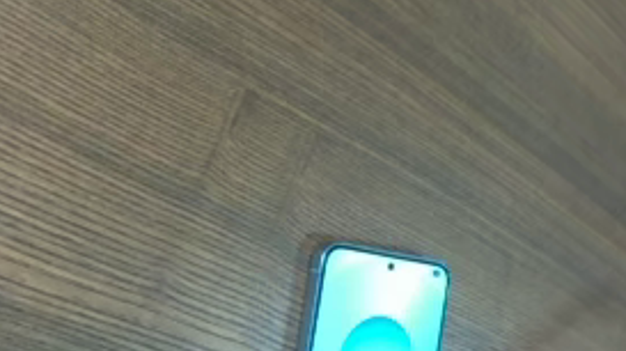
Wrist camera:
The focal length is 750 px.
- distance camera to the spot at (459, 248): 345 millimetres
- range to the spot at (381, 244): 317 millimetres
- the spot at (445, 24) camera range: 341 millimetres
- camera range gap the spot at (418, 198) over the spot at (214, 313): 62 millimetres
